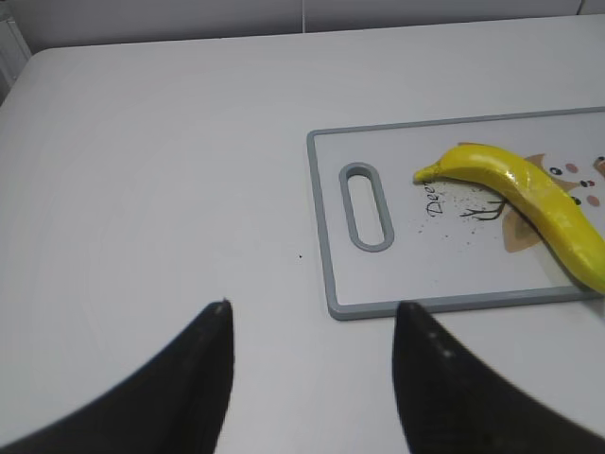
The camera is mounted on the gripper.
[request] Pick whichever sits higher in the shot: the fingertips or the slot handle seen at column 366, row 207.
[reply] the slot handle seen at column 366, row 207
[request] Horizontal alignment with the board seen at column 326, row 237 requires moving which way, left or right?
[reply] right
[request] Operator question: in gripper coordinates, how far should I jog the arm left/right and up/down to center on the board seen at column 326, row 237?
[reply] right 1.6 centimetres, down 9.5 centimetres
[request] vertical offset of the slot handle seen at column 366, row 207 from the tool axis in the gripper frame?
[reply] down 7.7 centimetres
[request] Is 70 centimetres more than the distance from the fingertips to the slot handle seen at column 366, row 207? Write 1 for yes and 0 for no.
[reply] 1
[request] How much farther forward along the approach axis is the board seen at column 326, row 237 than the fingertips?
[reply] 28.6 centimetres
